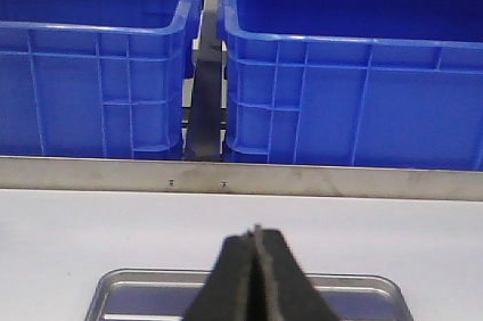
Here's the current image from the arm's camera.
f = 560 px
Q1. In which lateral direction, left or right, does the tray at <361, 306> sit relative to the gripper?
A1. Right

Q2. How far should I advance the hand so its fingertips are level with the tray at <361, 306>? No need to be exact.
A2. 0.26 m

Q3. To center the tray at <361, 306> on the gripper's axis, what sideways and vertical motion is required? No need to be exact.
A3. 0.09 m to the right / 0.22 m down

